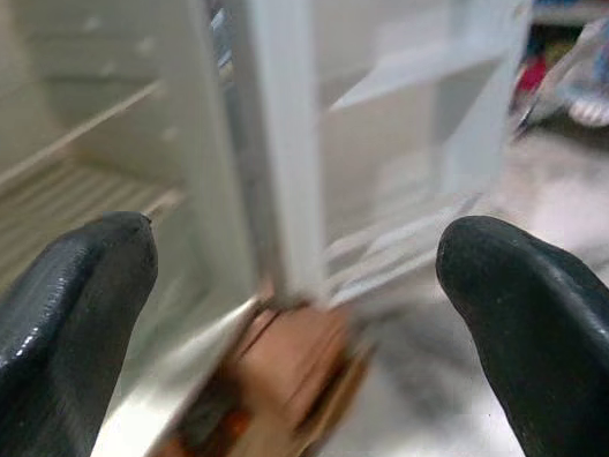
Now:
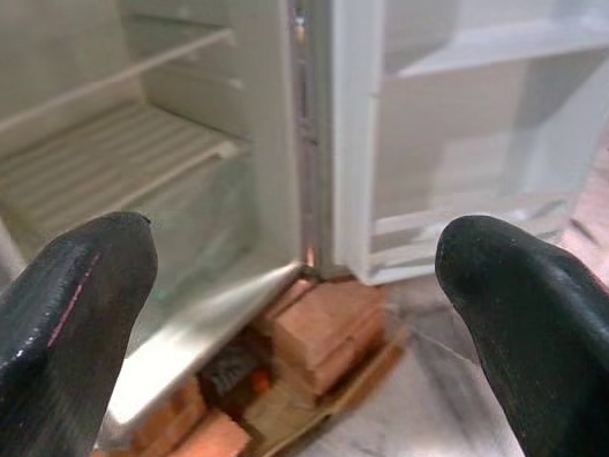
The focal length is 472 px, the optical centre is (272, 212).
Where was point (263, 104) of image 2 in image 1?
[200, 150]
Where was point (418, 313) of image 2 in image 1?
[374, 324]
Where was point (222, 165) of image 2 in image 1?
[166, 217]
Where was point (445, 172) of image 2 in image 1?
[380, 189]
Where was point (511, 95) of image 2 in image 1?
[426, 111]
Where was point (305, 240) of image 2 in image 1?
[259, 275]
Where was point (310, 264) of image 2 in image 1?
[268, 297]
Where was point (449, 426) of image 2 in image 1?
[424, 427]
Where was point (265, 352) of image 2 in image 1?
[238, 392]
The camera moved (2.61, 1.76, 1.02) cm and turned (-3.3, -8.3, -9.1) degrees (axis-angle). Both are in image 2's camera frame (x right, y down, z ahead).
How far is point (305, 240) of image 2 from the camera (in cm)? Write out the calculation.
Match in image 1: (259, 275)
Lens distortion: small
Corrected for the turn = (259, 275) rotated by (3.3, 8.3, 9.1) degrees = (320, 250)
Disparity in x = 320 - 305 = 15 px
Pixels from centre = 320 - 272 = 48 px
Depth = (focal length × move right - pixels from centre × move ahead) / disparity = (472 × 2.61 - 48 × 1.02) / 15 = (1231.92 - 48.96) / 15 = 1182.96 / 15 = 78.9 cm
